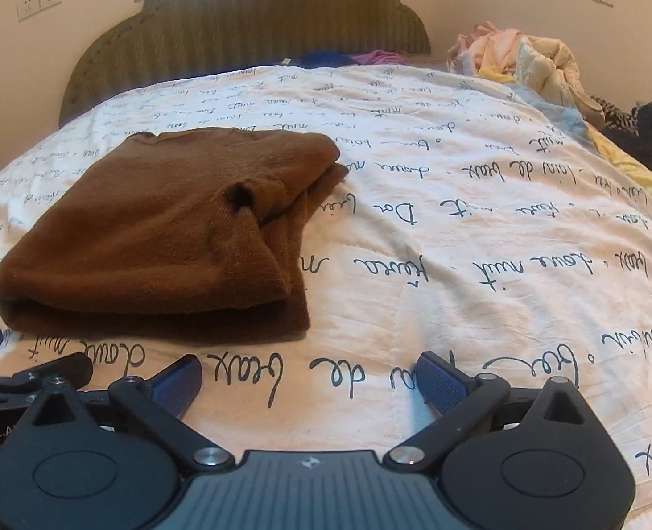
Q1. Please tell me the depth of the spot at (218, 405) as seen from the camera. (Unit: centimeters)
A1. 12.1 cm.

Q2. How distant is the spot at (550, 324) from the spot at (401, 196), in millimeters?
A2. 137 mm.

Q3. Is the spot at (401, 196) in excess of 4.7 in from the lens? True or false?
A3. True.

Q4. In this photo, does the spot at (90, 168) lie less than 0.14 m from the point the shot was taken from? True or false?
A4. False.

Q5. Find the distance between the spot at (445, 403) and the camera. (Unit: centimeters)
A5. 9.6 cm.

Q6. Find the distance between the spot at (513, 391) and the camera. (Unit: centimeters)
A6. 8.1 cm.

